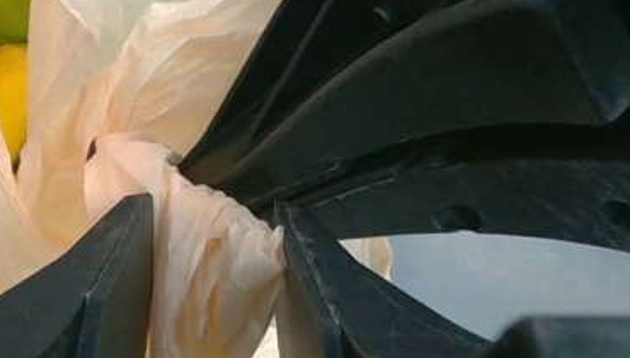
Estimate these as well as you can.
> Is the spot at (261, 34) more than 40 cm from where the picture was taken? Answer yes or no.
No
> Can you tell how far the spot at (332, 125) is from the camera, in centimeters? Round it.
14 cm
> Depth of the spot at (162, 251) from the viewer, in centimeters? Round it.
14 cm
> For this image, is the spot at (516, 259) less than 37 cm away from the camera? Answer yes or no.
No
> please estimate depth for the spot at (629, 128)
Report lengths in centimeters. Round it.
12 cm
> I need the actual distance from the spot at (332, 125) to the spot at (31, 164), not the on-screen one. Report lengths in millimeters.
70 mm
